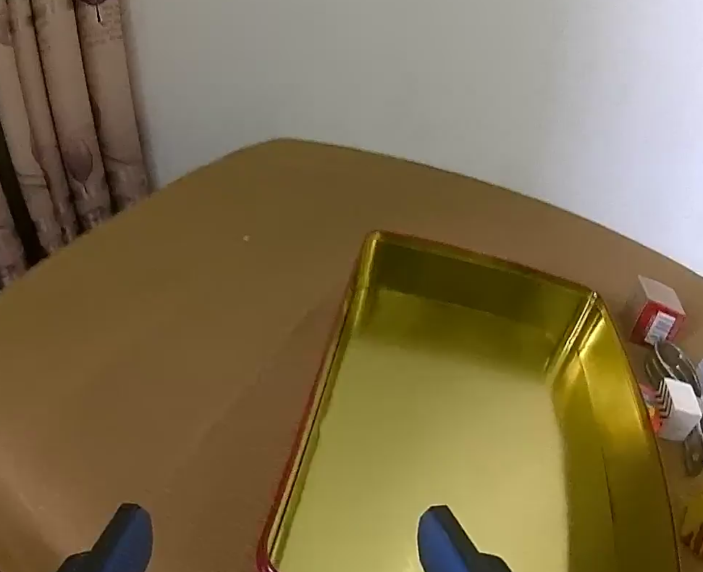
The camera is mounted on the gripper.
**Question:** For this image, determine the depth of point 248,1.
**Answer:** 59.2 cm

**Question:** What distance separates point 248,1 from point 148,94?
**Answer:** 31.5 cm

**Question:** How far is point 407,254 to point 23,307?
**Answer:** 32.7 cm

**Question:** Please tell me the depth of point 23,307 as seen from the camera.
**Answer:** 31.7 cm

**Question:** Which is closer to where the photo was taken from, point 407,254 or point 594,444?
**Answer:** Point 594,444

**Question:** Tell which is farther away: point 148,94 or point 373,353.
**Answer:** Point 148,94

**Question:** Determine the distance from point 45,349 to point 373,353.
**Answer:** 24.7 cm

